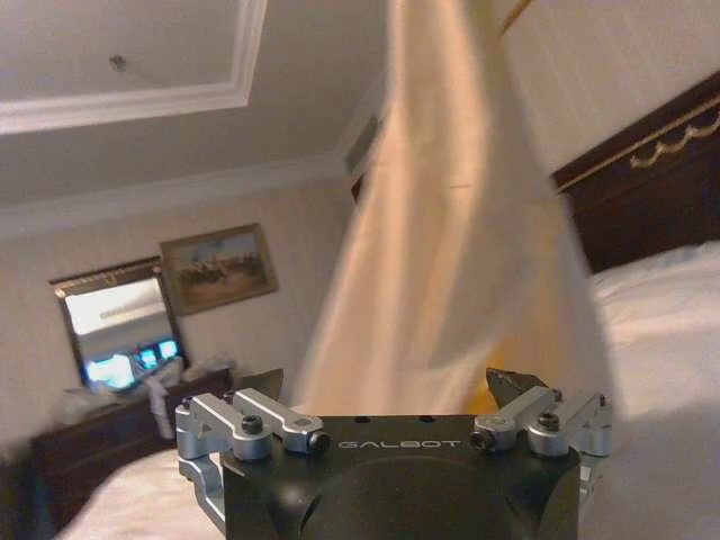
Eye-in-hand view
<question>Relative to the camera, is the spot at 87,439 nearer than the spot at 272,177? Answer in JSON.</question>
<answer>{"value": true}</answer>
<question>How far does the camera sit from the spot at 245,87? I need it in feet. Answer in JSON.</question>
<answer>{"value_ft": 9.4}</answer>
<question>Given 10 ft, is the spot at 565,38 nearer the camera than that? Answer in JSON.</question>
<answer>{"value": true}</answer>
<question>So how far away from us is the spot at 294,35 in this picture? I need it in feet. Answer in JSON.</question>
<answer>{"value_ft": 8.3}</answer>
<question>Looking at this photo, what's the depth of the spot at 165,192? I need it in feet. Answer in JSON.</question>
<answer>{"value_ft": 11.9}</answer>
<question>From the camera, how far is the spot at 359,109? I need it in feet. Answer in JSON.</question>
<answer>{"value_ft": 11.8}</answer>
